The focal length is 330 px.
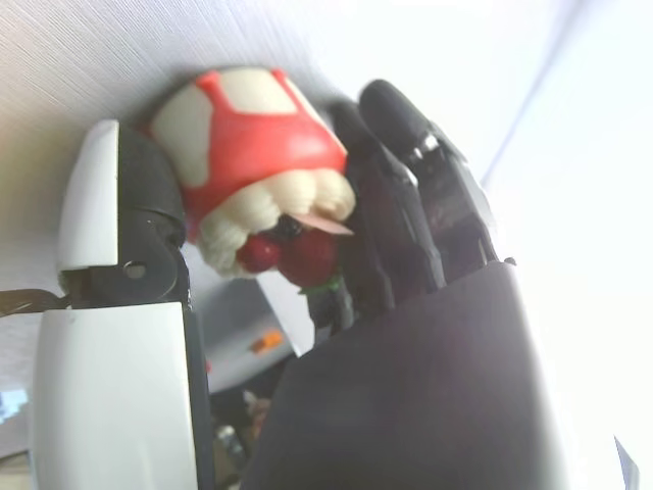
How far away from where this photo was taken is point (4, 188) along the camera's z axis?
0.100 metres

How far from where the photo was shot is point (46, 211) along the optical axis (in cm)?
11.7
